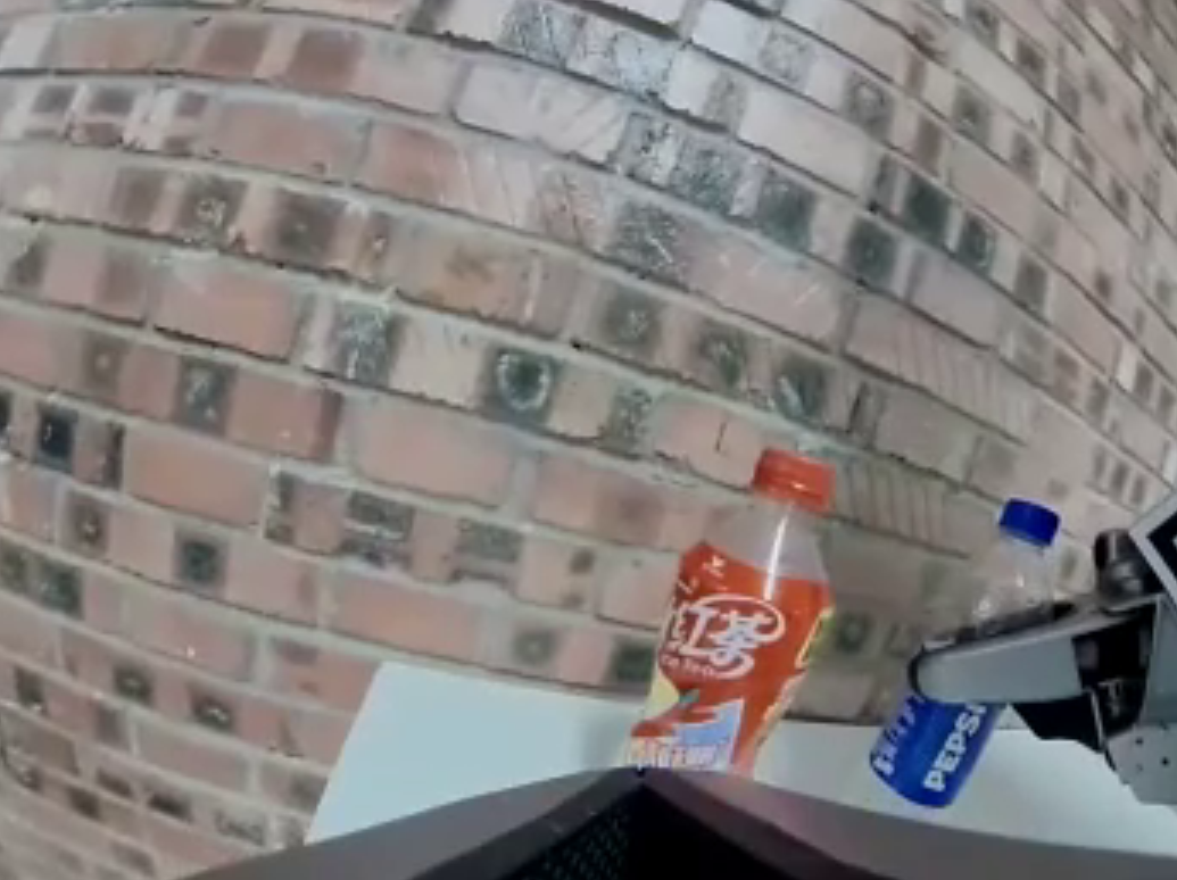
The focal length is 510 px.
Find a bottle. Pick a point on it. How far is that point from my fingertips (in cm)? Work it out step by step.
Where the fingertips would meet: at (676, 734), depth ≈ 11.0 cm
Bottle: at (748, 615), depth ≈ 18.4 cm
Ahead = object depth - fingertip depth = 18.4 - 11.0 = 7.4 cm
Right of the fingertips ≈ 3.1 cm
Down from the fingertips ≈ -1.0 cm
Straight-line distance = sqrt(ahead^2 + right^2 + down^2) = sqrt(7.4^2 + 3.1^2 + (-1.0)^2) = 8.1 cm
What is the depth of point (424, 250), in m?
0.302
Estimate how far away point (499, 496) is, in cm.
34.5
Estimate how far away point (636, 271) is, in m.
0.333
